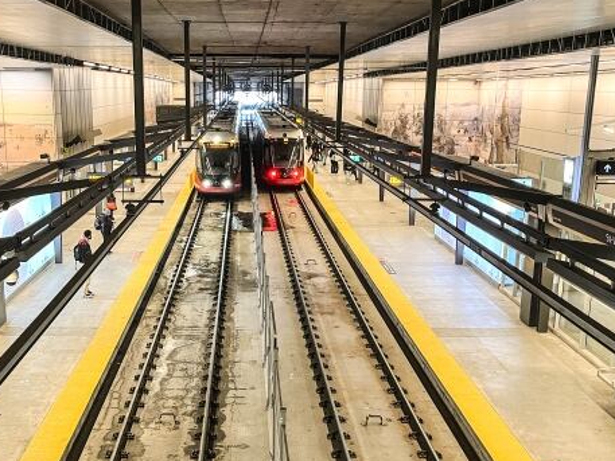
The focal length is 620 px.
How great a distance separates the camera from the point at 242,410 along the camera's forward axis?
371 inches

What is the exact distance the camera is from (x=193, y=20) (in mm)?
13787

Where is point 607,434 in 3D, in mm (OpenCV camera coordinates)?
(4129, 2828, 9175)

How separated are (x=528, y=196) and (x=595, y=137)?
1302cm

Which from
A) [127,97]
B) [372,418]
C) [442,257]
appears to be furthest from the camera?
[127,97]

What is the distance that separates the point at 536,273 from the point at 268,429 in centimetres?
638

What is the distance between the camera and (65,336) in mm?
11253

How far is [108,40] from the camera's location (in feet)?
44.9

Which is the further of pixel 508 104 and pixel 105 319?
pixel 508 104

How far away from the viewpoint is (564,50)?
15.2 m

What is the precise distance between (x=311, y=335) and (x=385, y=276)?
4017mm

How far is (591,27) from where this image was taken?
41.5 ft

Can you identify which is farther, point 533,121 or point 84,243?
point 533,121

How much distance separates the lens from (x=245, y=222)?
2155cm

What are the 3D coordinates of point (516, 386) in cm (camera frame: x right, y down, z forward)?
(329, 248, 1038)

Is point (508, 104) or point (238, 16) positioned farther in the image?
point (508, 104)

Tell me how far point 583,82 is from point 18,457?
19.3 meters

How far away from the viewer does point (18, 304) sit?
12962 millimetres

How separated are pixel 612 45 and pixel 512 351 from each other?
6.69 metres

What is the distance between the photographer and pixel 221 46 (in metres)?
21.3

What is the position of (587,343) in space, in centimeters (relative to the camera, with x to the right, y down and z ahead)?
(514, 208, 1214)

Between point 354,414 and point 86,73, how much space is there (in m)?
20.1

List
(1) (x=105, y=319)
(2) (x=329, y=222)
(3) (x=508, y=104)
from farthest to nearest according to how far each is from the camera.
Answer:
(3) (x=508, y=104), (2) (x=329, y=222), (1) (x=105, y=319)
